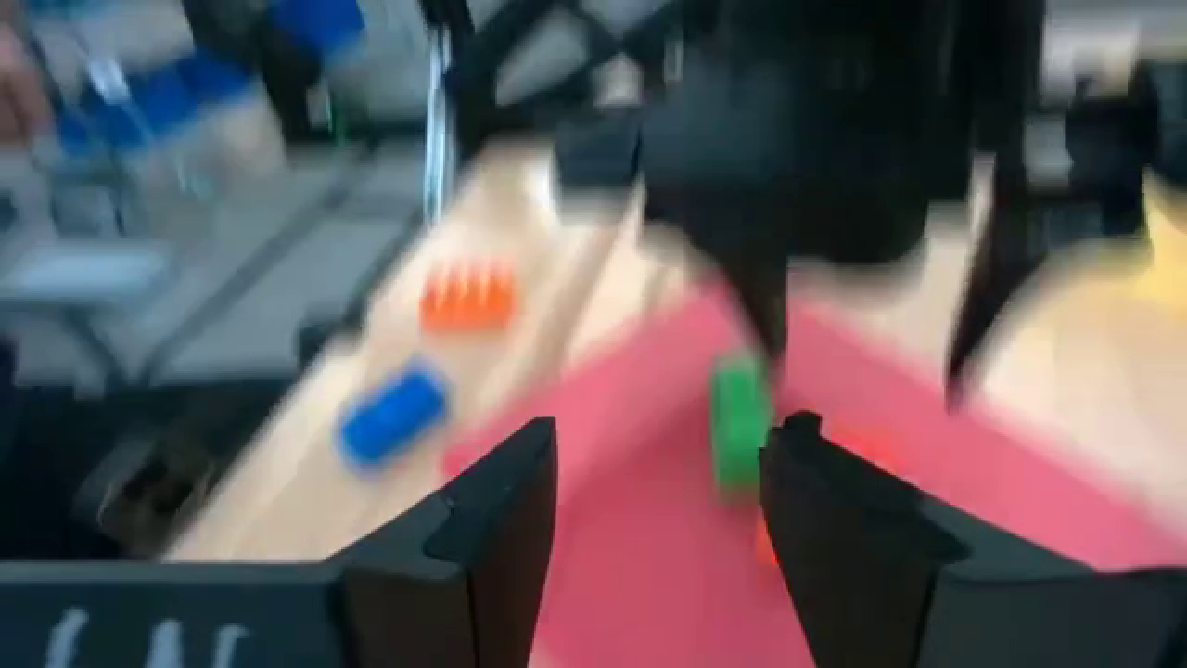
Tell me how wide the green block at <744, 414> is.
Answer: 28 mm, roughly.
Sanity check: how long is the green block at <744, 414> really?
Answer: Around 65 mm long.
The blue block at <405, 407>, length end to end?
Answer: It comes to about 68 mm.
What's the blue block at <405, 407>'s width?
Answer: 37 mm, roughly.
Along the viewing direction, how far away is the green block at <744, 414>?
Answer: 280 mm, roughly.
